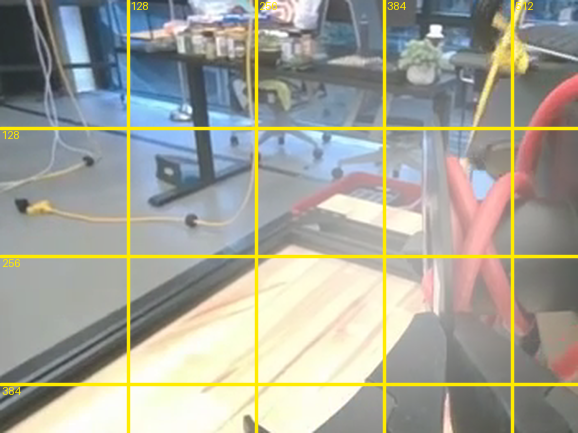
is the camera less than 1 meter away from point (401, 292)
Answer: Yes.
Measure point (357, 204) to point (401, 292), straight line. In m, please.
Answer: 0.24 meters.
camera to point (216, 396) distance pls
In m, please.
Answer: 0.47 meters.
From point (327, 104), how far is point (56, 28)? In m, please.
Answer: 2.73 meters.
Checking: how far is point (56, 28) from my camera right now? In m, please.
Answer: 4.95 meters.
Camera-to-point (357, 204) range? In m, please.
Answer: 0.82 meters.
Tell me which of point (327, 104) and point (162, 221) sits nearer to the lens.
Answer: Point (162, 221).
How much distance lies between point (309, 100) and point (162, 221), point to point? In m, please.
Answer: 1.35 meters.
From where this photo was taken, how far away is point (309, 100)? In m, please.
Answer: 3.60 meters.
